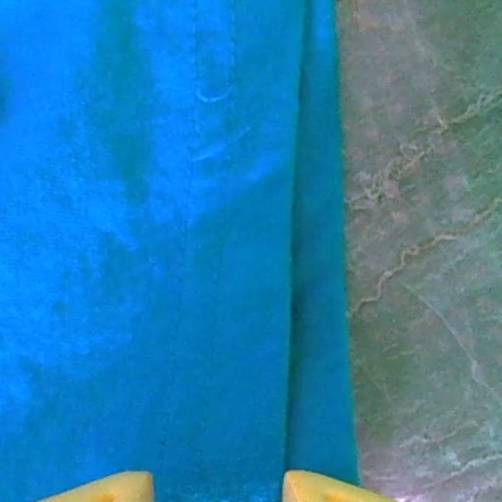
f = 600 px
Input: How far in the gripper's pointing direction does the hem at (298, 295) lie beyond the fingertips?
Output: 2.6 centimeters
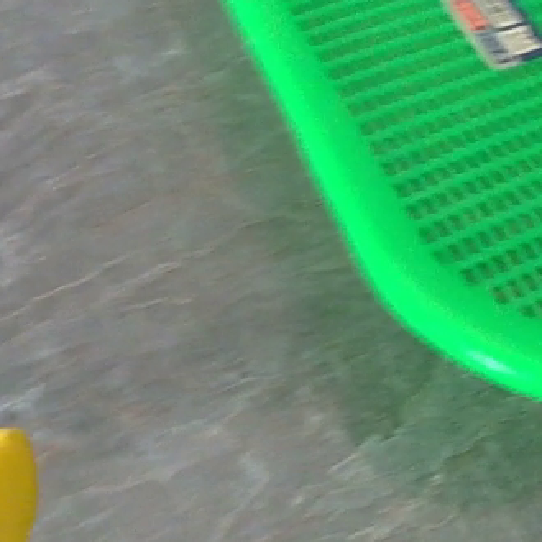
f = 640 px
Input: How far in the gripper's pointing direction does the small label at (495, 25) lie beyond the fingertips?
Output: 25.8 centimeters
